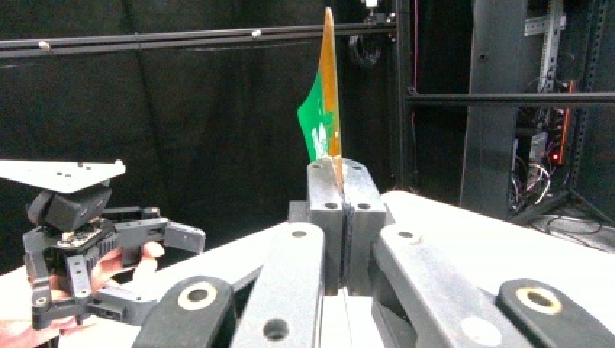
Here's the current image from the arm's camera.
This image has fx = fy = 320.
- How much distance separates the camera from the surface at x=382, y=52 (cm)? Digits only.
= 139.9
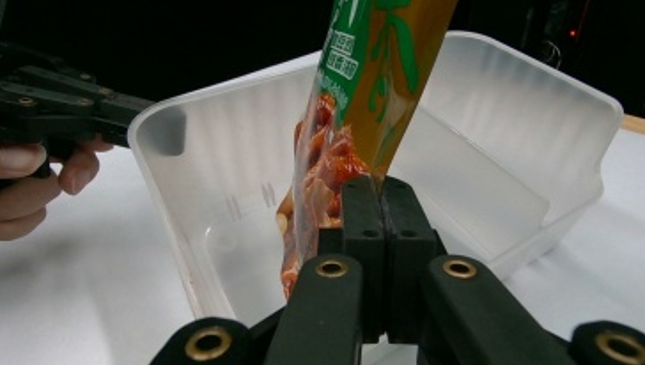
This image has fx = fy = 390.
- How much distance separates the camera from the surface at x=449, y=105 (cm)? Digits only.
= 28.5
